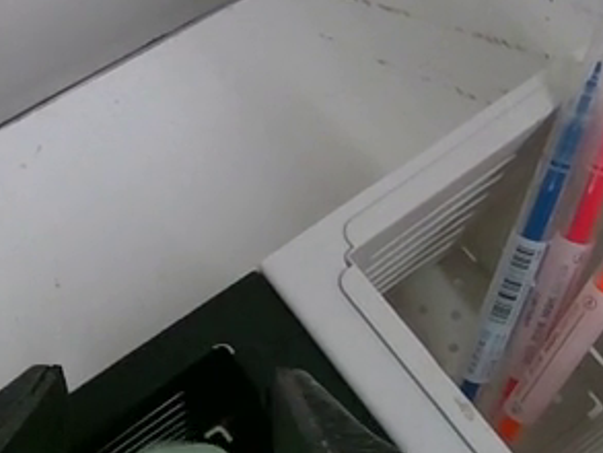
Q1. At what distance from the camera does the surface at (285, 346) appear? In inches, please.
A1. approx. 7.1 in

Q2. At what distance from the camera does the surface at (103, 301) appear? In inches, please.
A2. approx. 12.3 in

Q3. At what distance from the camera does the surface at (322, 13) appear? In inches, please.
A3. approx. 14.8 in

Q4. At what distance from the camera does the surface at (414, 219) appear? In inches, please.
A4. approx. 8.1 in

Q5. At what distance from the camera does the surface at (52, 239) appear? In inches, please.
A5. approx. 12.6 in

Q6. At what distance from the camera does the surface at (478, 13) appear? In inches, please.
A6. approx. 15.1 in

